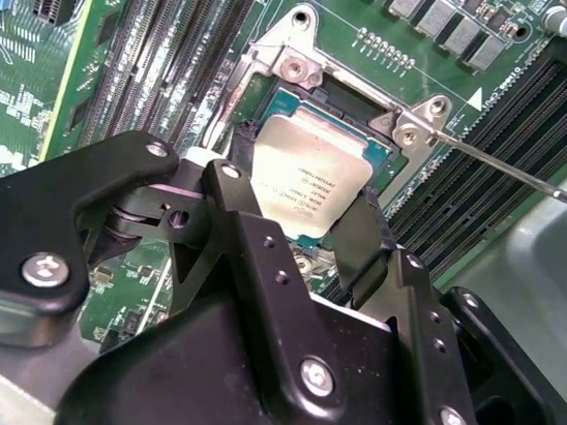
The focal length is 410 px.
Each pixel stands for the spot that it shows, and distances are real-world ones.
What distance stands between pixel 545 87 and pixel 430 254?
7.7 centimetres

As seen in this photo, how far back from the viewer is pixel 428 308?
9.9 cm

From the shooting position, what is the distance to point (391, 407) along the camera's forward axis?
0.07 meters

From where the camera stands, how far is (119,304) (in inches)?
7.85

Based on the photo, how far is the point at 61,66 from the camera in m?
0.13

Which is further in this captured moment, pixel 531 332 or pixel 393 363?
pixel 531 332

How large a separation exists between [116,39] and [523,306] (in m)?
0.17

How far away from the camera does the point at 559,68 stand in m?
0.13

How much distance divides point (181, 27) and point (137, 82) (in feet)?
0.08

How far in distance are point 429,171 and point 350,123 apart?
0.128 ft

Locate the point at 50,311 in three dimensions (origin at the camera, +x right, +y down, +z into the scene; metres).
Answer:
(-0.033, 0.014, 0.057)

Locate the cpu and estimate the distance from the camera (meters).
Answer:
(312, 177), 0.146 meters

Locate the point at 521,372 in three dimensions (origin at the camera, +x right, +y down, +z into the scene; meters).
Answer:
(0.055, 0.037, 0.096)

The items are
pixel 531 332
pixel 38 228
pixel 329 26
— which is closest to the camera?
pixel 38 228

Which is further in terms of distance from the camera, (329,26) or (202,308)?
(329,26)

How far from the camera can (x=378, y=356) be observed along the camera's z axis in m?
0.09

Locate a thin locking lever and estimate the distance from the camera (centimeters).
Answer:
[505,167], 11.5 centimeters

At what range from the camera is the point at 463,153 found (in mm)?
149

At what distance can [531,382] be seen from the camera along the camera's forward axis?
9.4 centimetres
